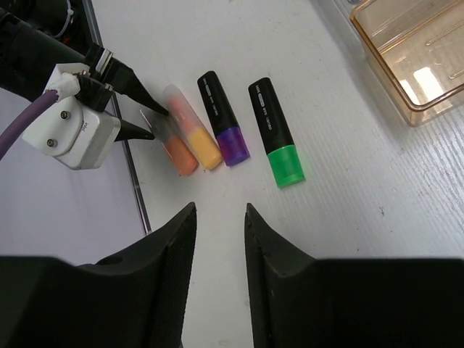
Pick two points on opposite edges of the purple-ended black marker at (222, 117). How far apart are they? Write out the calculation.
Actual size ≈ 2.6 cm
Edge pixels: (210, 122), (233, 114)
Apparent size = √((233 - 210)² + (122 - 114)²) = 24 px
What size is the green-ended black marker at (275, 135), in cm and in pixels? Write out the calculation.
Actual size ≈ 10.5 cm
Edge pixels: (257, 81), (292, 184)
Apparent size = √((292 - 257)² + (184 - 81)²) = 109 px
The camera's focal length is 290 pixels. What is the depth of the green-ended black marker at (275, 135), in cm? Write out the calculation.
Distance = focal length · actual size / apparent size = 290 · 10.5 / 109 = 27.9 cm
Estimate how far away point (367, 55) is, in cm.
23.3
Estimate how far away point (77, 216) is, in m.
0.428
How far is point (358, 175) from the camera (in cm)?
23.3
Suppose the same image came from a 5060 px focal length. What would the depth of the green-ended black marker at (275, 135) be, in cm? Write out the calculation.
Distance = focal length · actual size / apparent size = 5060 · 10.5 / 109 = 487.4 cm
